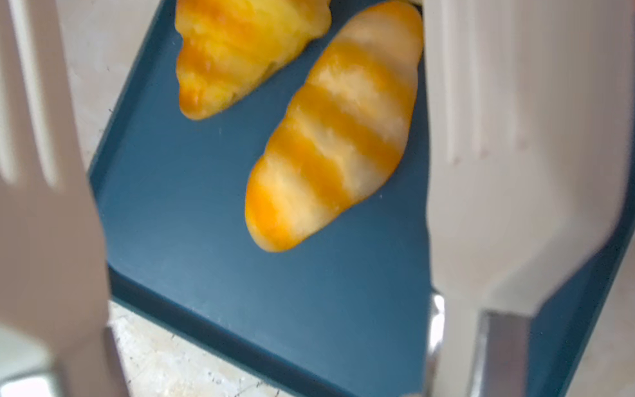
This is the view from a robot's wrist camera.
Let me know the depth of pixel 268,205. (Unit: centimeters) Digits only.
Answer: 20.7
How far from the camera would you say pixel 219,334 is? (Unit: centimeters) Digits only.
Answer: 23.5
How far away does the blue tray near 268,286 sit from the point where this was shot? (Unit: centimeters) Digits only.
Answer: 23.6
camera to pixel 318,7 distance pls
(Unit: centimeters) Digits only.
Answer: 20.1
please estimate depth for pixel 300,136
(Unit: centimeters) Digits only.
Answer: 20.4
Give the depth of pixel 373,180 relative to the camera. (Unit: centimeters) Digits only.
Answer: 20.6
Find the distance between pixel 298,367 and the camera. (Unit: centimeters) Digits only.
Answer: 23.7
